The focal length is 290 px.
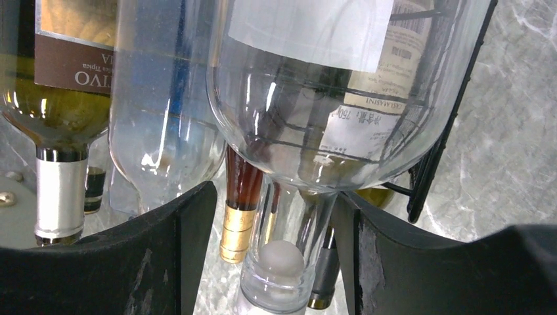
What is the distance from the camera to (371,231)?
85mm

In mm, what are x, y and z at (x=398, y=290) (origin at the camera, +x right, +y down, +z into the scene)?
(26, 31, 65)

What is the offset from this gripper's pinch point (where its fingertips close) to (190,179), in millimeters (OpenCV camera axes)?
(-47, -6, 10)

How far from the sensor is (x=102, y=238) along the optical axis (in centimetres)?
7.8

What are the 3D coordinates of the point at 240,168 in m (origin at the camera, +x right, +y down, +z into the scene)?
(-0.039, 0.011, 0.254)

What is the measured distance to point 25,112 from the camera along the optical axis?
171 millimetres

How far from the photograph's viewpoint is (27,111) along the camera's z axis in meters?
0.170

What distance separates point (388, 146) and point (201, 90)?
0.317 ft

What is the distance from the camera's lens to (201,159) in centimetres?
15.8

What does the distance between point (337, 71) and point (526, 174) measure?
0.716 feet

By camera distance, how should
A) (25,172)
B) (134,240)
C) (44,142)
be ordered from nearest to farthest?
(134,240) → (44,142) → (25,172)

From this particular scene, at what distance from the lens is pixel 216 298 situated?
357 mm

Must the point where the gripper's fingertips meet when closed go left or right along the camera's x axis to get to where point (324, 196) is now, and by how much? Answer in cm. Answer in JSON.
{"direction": "right", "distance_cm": 2.2}

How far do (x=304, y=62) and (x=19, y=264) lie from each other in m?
0.083

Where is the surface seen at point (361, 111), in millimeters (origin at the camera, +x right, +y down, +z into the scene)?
(26, -15, 95)

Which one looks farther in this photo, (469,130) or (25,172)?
(25,172)

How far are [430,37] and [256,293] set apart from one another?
0.378ft

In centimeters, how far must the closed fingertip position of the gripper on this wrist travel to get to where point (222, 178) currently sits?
18.8

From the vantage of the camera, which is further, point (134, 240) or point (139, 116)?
point (139, 116)

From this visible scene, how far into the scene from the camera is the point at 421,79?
0.303ft

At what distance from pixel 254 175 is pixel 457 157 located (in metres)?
0.173

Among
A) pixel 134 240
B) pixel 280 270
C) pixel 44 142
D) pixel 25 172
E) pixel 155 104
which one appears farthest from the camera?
pixel 25 172

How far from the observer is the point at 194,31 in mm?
136

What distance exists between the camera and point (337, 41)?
9.0 centimetres

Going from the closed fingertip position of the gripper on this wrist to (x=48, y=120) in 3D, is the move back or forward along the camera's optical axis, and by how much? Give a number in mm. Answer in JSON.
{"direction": "forward", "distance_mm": 26}

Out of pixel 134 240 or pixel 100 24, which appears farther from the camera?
pixel 100 24

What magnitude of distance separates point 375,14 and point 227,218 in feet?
0.746
